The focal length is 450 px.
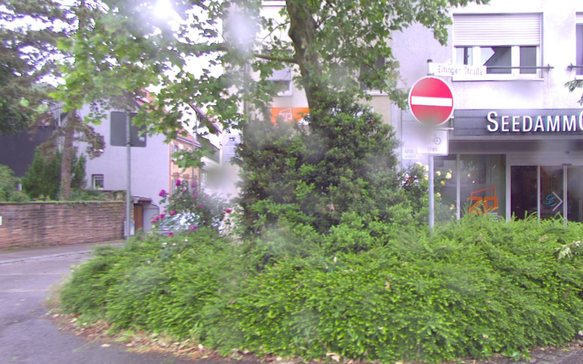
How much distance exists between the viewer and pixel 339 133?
6168mm

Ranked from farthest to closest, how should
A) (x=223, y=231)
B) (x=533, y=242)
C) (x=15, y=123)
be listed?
(x=15, y=123), (x=223, y=231), (x=533, y=242)

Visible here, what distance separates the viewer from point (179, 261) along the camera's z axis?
5.77 metres

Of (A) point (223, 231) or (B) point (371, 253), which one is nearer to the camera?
(B) point (371, 253)

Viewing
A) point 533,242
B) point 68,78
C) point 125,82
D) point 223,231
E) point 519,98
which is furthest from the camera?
point 519,98

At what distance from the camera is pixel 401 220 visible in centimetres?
541

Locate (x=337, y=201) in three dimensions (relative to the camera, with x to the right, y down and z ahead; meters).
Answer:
(0.60, 0.24, 5.73)

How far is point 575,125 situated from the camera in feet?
32.9

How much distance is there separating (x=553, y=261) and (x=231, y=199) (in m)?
4.36

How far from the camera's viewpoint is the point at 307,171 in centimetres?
623

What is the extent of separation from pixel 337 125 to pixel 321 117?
0.38 meters

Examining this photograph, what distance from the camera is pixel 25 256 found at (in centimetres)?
1758

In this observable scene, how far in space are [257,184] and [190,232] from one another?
58.4 inches

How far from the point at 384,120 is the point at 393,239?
76.8 inches

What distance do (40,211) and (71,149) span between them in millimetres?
3292

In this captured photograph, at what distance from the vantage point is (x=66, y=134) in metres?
24.6

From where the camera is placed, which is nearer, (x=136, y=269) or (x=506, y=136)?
(x=136, y=269)

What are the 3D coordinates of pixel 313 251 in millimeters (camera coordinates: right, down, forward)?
(262, 767, 5109)

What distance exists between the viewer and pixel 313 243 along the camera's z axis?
5505 millimetres

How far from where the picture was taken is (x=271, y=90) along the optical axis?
6110mm

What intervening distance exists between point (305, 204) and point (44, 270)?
9245 millimetres

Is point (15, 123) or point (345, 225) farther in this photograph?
point (15, 123)

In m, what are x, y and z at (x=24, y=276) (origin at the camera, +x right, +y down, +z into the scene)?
(-6.31, 2.17, 11.30)
